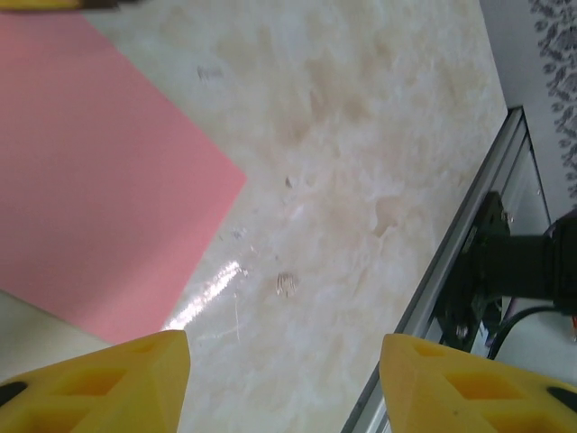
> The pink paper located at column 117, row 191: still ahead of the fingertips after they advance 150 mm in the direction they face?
nope
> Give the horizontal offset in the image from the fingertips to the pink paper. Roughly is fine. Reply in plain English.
That's 67 mm to the left.
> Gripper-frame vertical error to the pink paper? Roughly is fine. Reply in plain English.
Looks like 20 mm up.
